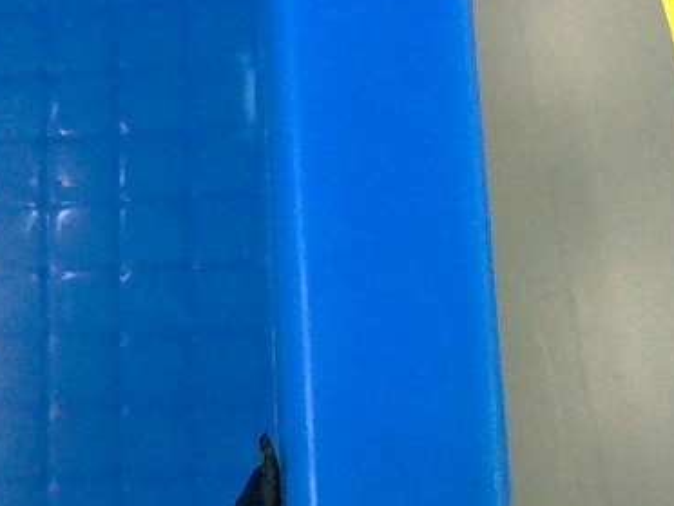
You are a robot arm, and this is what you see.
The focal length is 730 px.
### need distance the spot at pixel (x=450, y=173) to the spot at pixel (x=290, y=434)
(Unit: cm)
2.7

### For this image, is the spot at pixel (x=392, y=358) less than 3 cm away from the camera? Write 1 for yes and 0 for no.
0

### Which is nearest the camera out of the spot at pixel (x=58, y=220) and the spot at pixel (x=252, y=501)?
spot at pixel (x=252, y=501)

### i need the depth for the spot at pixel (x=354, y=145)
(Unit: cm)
6.6

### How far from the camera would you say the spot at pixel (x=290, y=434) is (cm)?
6.5

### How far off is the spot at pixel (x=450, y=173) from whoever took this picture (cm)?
6.6

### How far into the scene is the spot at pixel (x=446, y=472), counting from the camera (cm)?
6.2

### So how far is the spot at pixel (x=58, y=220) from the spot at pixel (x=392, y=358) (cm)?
17.4

